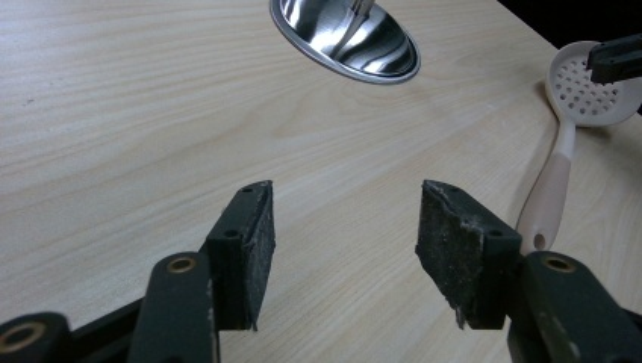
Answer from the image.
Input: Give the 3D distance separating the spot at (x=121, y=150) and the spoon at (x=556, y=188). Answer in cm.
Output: roughly 30.9cm
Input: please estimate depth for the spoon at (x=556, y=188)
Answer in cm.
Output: roughly 26.6cm
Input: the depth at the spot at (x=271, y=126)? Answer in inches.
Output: roughly 8.1in
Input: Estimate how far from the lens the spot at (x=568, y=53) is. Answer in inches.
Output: roughly 15.1in
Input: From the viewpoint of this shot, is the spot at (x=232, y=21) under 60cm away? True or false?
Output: true
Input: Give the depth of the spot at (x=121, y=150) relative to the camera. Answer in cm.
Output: roughly 16.1cm
